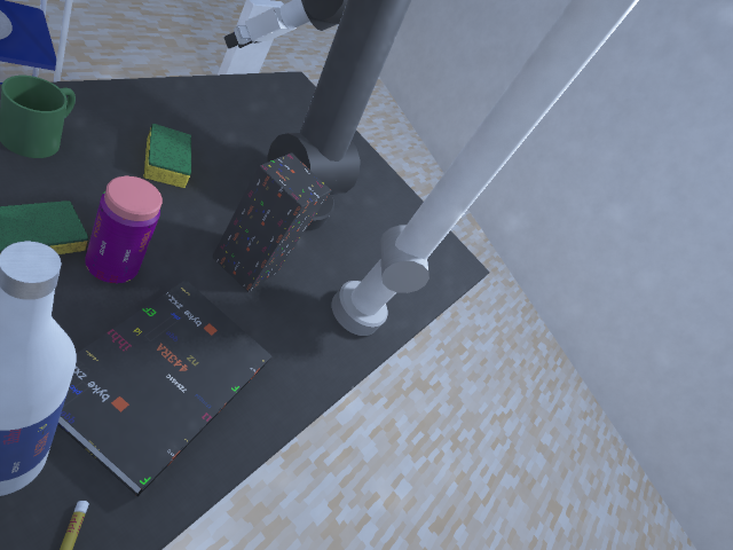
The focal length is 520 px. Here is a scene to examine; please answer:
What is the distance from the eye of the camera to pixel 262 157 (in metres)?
0.971

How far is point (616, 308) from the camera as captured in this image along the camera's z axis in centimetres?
250.5

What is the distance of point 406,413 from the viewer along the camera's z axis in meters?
1.909

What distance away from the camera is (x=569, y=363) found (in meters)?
2.684

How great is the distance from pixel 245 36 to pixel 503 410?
1.819 metres

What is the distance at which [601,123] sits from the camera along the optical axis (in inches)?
98.66

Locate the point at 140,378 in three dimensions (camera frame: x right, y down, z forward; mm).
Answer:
(-252, 116, 575)

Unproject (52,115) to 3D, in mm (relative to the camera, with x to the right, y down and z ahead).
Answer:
(-408, -207, 669)

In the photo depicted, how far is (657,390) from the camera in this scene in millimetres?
2385

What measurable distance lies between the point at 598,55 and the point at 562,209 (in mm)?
750

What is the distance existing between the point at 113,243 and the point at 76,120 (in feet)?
1.031

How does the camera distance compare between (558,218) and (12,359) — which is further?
(558,218)

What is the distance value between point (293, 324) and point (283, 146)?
0.954ft

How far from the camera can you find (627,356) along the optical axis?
2481 mm

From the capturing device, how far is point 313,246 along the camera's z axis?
0.892 m

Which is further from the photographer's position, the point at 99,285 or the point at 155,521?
the point at 99,285

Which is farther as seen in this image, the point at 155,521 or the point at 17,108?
the point at 17,108
